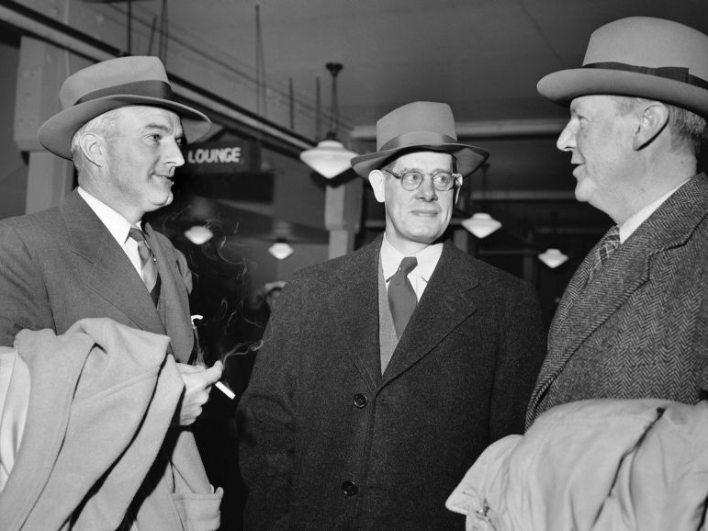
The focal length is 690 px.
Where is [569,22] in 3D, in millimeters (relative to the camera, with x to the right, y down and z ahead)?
(2221, -2500, 7129)

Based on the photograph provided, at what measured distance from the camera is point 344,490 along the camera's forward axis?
226 cm

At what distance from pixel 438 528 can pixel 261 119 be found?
264 inches

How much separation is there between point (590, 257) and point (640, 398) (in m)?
0.58

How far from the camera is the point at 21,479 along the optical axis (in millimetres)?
1488

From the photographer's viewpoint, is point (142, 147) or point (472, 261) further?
point (472, 261)

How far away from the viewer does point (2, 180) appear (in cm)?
769

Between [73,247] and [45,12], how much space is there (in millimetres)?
5511

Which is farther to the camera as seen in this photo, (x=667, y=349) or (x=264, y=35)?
(x=264, y=35)

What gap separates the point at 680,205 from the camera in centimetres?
170

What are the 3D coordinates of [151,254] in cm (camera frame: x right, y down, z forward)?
(-63, -4, 214)

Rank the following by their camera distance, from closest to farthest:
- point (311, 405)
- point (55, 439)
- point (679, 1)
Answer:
point (55, 439) → point (311, 405) → point (679, 1)

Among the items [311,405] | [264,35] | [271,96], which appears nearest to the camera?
[311,405]

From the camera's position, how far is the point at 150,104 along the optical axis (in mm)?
2115

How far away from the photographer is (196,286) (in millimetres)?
2779

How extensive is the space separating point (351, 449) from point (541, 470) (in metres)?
0.99

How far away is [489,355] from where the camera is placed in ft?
7.71

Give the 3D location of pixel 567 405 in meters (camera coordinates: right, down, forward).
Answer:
(0.46, 0.30, 1.48)

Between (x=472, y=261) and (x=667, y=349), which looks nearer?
(x=667, y=349)

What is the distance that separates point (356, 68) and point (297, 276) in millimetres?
6827

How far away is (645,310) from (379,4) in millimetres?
5861

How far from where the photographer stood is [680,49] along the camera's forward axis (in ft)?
5.86

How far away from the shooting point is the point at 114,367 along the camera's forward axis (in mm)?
1574
